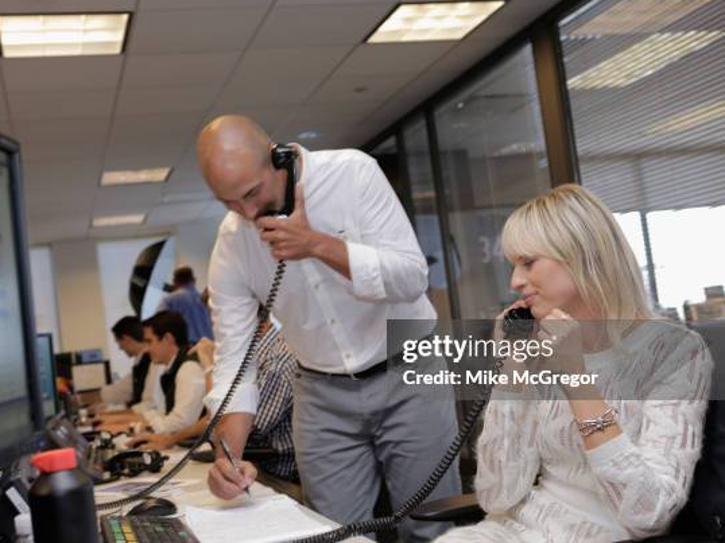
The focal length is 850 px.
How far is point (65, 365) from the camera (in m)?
6.695
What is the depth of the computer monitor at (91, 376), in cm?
718.0
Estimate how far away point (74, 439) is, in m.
2.928
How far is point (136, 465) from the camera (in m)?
2.451
